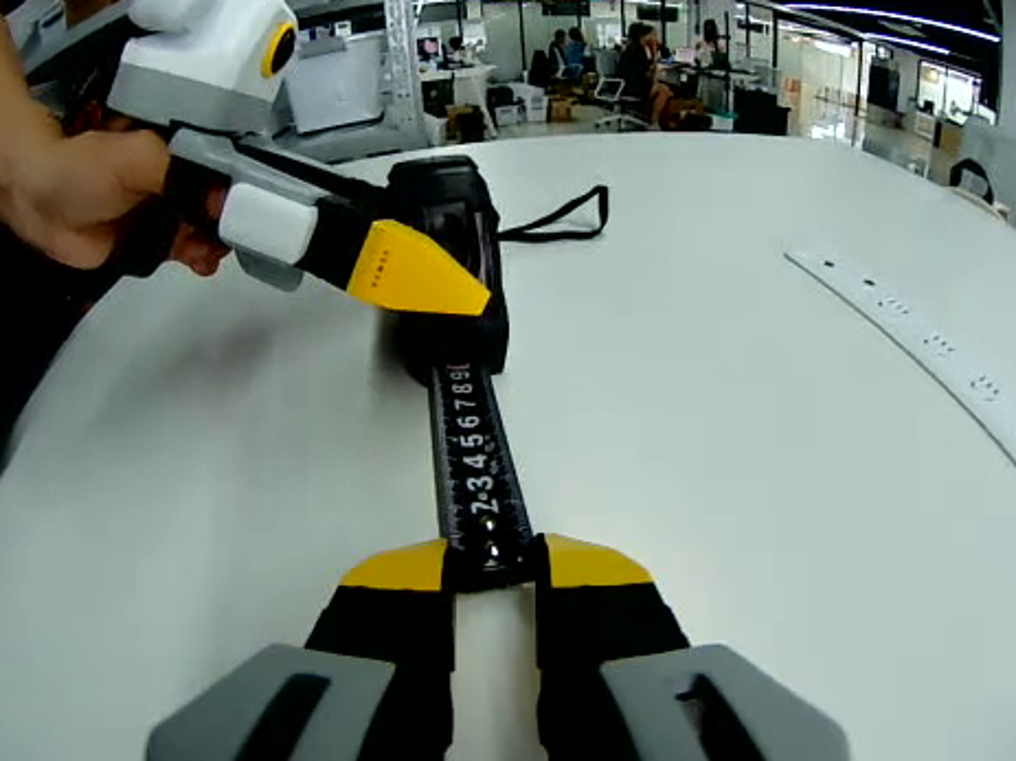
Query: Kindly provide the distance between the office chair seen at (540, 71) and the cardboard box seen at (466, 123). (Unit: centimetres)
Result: 210.4 centimetres.
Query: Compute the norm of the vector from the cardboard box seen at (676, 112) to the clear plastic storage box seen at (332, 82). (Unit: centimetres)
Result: 364.0 centimetres.
